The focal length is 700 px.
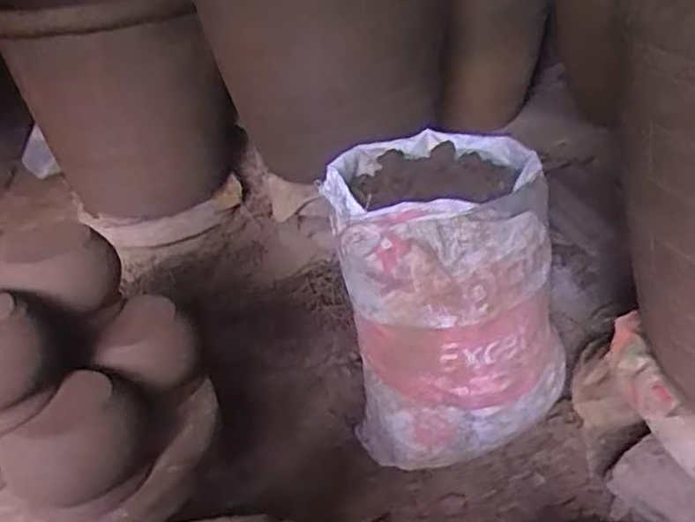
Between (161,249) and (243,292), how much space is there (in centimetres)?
20.5

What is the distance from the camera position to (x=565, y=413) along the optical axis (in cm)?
100.3

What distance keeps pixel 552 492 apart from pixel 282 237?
0.756 m

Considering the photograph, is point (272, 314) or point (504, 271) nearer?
point (504, 271)

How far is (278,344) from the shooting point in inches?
50.76

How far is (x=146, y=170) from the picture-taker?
1.414 m

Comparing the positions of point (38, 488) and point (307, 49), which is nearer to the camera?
point (38, 488)

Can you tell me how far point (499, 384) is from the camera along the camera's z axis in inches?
35.45

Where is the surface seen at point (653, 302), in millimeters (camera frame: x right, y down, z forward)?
(276, 38, 632)

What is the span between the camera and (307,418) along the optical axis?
3.747 ft

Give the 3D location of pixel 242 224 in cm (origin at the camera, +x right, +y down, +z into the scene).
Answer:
(-22.9, -7.9, 152.6)

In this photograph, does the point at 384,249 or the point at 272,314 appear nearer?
the point at 384,249

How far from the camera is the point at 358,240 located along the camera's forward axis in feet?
2.866

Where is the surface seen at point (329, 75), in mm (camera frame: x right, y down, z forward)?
(-24, -245, 927)

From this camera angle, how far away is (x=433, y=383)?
91.2 cm

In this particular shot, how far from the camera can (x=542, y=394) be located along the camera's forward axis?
95.1 cm

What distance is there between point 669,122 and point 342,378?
774mm

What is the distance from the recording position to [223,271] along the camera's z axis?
1487mm

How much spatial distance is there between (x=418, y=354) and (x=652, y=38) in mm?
505

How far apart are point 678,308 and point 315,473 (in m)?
0.604

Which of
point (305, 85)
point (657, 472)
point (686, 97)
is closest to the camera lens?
point (686, 97)

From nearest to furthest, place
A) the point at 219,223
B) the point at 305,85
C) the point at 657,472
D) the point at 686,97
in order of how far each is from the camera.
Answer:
the point at 686,97, the point at 657,472, the point at 305,85, the point at 219,223

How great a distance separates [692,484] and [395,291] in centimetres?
39.3
